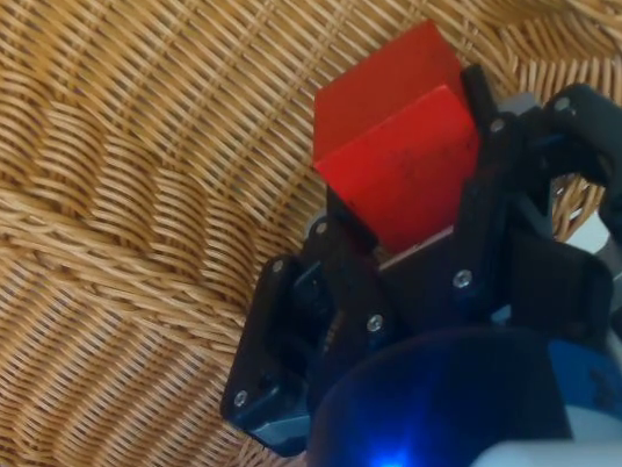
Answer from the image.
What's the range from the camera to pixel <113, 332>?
36.7 centimeters.
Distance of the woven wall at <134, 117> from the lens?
30.3 centimeters.
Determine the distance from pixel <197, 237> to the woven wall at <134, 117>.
5.7 centimeters.
